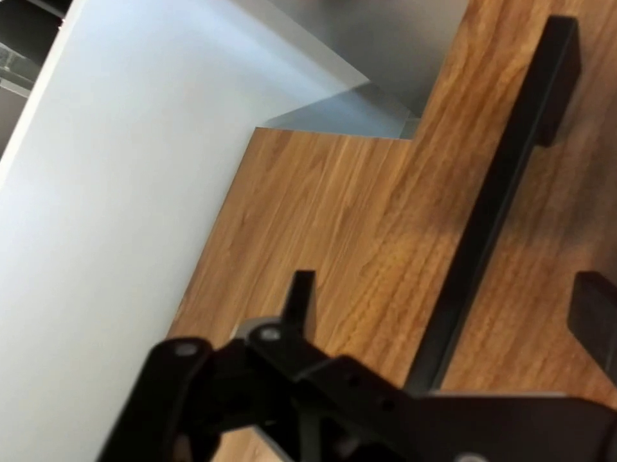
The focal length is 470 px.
Is it the case that pixel (90, 340) is closer to the camera than pixel (402, 119)? Return a boolean. true
Is it the case that pixel (344, 143) is closer to the camera than pixel (253, 412)? Return a boolean. false
Is it the case that pixel (254, 398) is closer to the camera than pixel (579, 306)? Return a boolean. true
Estimate the distance between the camera and pixel (526, 260). (Unit: millimetres) Seen from the camera, pixel (526, 260) lies at a depth of 381 mm.
